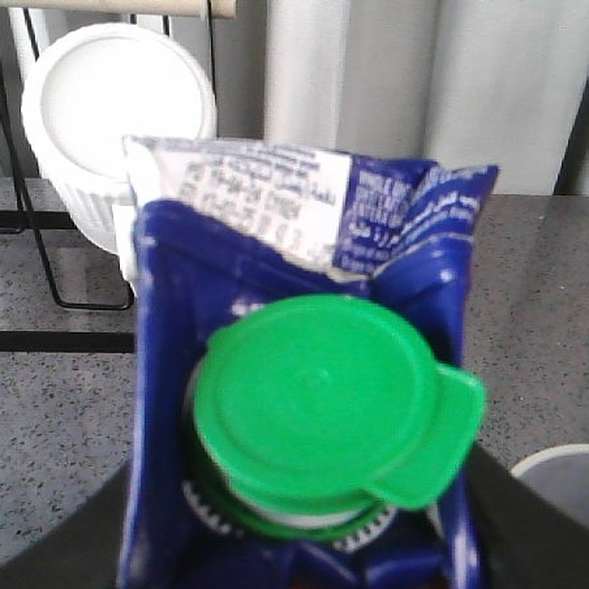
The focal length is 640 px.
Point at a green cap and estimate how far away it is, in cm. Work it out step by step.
Position in the image: (327, 411)
Edges: (194, 405), (482, 405)
Size in the image = 482 - 194 = 288 px
True size ≈ 3.4 cm
Distance = focal length * true size / size in the image = 640 * 3.4 / 288 = 7.6 cm
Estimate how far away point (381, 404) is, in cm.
7.4
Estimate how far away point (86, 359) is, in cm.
36.2
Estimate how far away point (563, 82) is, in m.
0.474
